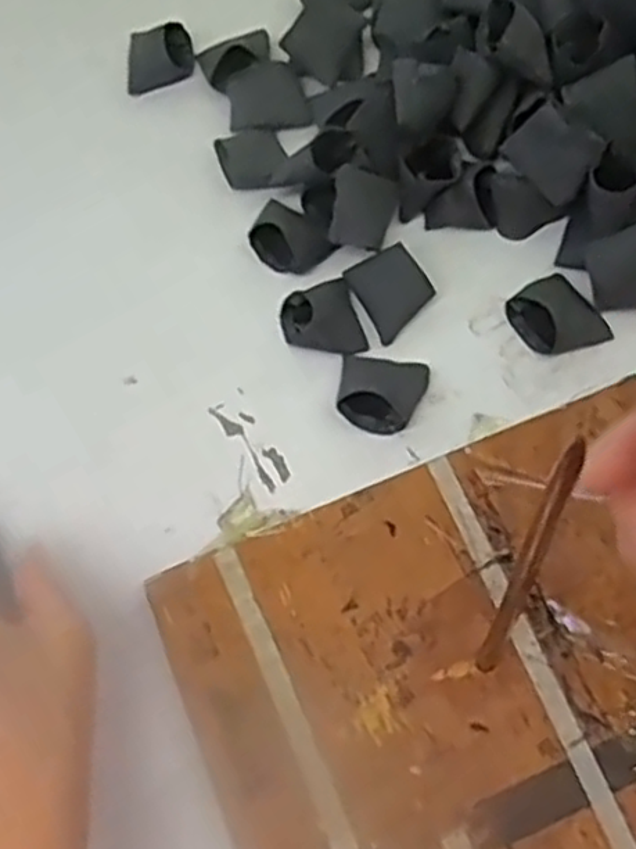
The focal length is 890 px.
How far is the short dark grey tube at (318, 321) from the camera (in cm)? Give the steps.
Opposite edges: (283, 336), (356, 312)
Actual size ≈ 3.7 cm
Size in pixels = √((356 - 283)² + (336 - 312)²) = 77 px
Distance from the camera = focal length · actual size / size in pixels = 890 · 3.7 / 77 = 42.8 cm
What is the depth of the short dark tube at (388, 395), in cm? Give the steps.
Opposite edges: (337, 393), (425, 393)
Actual size ≈ 4.1 cm
Size in pixels = 425 - 337 = 88 px
Distance from the camera = focal length · actual size / size in pixels = 890 · 4.1 / 88 = 41.5 cm
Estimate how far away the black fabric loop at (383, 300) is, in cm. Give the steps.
Opposite edges: (350, 268), (393, 342)
Actual size ≈ 4.2 cm
Size in pixels = √((393 - 350)² + (342 - 268)²) = 86 px
Distance from the camera = focal length · actual size / size in pixels = 890 · 4.2 / 86 = 43.5 cm
